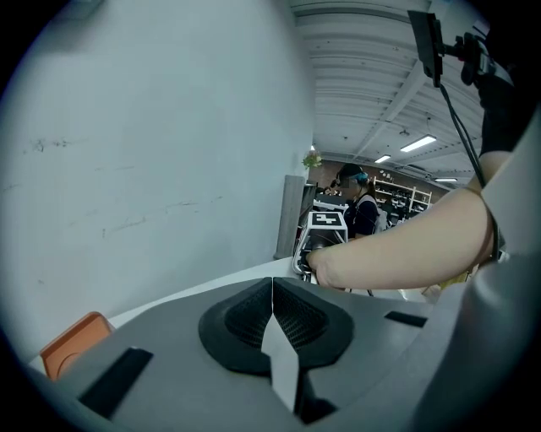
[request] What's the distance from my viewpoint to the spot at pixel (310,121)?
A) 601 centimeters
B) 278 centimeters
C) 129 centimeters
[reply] C
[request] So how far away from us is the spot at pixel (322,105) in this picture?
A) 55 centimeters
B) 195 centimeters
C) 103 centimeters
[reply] B
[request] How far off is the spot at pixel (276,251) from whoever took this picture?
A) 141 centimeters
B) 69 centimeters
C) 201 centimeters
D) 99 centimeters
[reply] D
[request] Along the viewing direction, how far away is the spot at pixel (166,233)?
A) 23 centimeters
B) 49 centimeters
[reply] A
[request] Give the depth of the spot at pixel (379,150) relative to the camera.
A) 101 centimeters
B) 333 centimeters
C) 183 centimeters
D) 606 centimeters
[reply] B
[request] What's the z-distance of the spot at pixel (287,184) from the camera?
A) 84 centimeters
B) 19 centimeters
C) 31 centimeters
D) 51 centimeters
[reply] A
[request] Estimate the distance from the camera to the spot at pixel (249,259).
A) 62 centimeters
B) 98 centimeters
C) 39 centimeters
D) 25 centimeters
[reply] A
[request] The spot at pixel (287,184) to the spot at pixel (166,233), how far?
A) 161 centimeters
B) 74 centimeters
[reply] B
